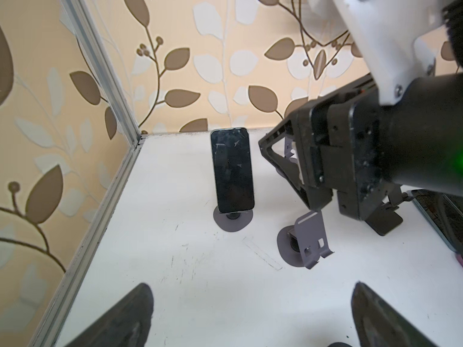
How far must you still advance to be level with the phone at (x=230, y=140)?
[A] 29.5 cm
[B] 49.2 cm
A
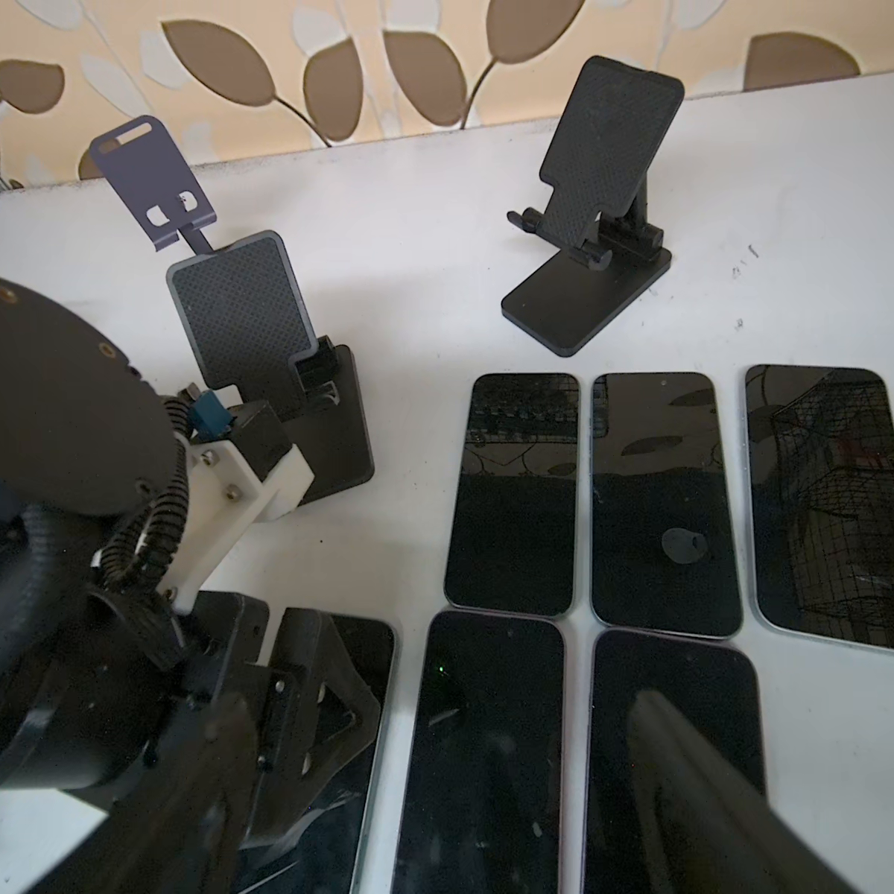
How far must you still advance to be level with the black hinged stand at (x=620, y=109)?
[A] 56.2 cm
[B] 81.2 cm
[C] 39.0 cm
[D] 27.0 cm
D
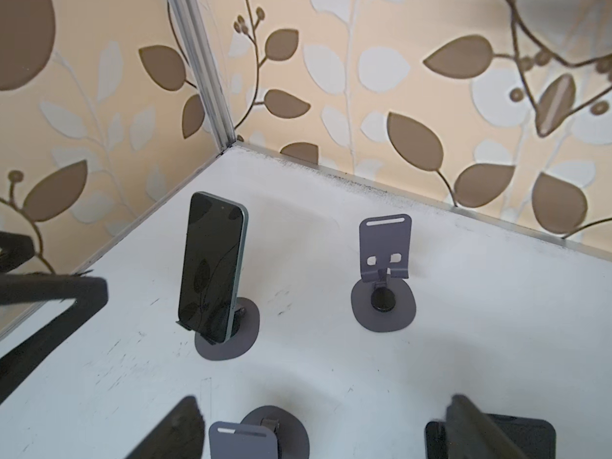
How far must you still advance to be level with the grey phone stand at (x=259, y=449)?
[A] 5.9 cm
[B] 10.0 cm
B
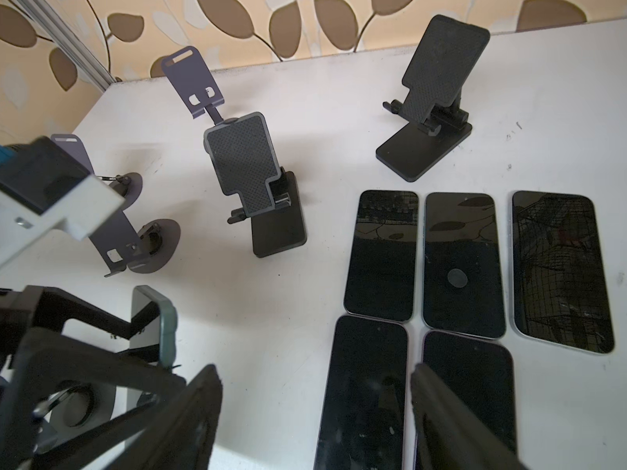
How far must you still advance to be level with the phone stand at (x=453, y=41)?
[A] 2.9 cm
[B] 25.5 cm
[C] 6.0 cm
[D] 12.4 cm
B
